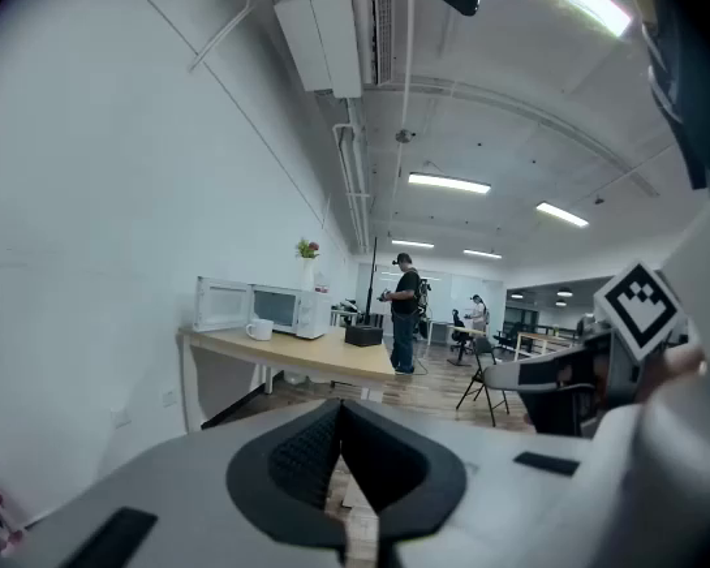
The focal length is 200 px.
Comparing how far the surface at x=258, y=275 and the surface at x=318, y=232 are from the camera, the nearer is the surface at x=258, y=275.
Going straight from the surface at x=399, y=121 to the surface at x=258, y=275 covers ten feet.
As far as I can tell, the surface at x=301, y=159 is seven feet from the camera.
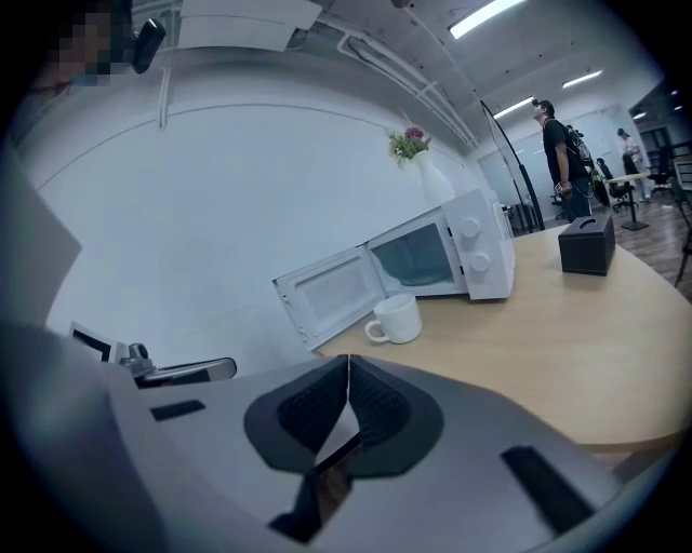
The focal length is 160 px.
Comparing how far the surface at x=331, y=293 and the surface at x=456, y=208 are from the camera, the nearer is the surface at x=456, y=208.
Going straight from the surface at x=390, y=255 to the surface at x=331, y=293 covers one foot.
As far as I can tell, the surface at x=500, y=278 is one foot from the camera.
